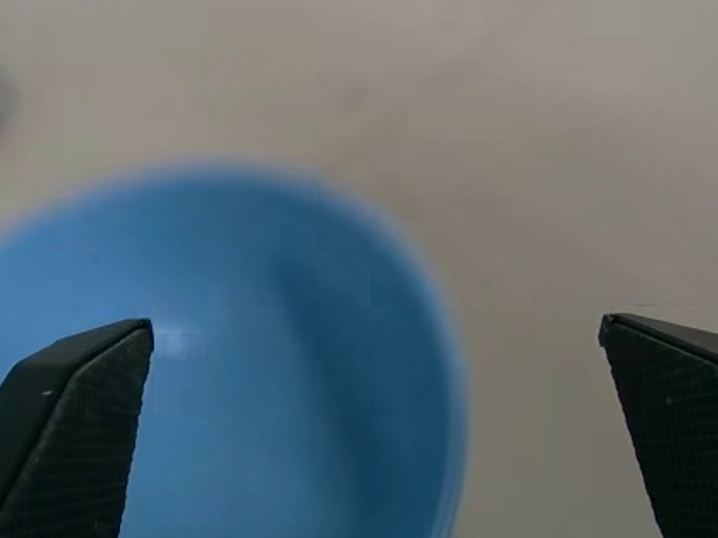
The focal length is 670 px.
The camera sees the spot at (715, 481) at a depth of 7.7 cm.
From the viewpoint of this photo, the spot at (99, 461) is 7.7 cm away.
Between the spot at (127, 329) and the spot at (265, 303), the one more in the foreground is the spot at (127, 329).
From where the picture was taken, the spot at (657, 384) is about 9.0 cm away.
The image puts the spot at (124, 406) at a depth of 8.7 cm.
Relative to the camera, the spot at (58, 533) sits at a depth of 6.5 cm.
